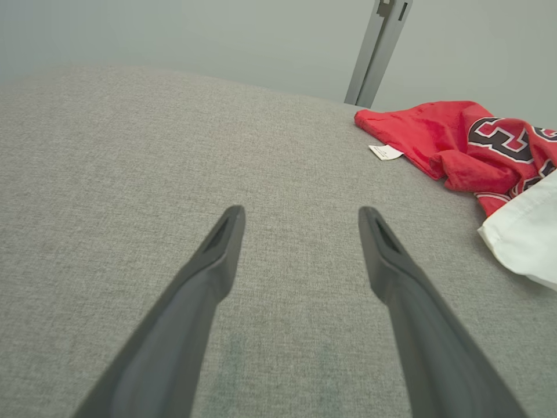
point [528, 302] range from camera:
0.194m
point [0, 370] distance from point [308, 116]:
0.334m
viewer distance to point [0, 370]:
0.128m
d(point [214, 108], point [528, 302]):
0.340m
point [115, 211] to point [503, 195] dist:
0.328m
depth of point [424, 356]:
0.059m
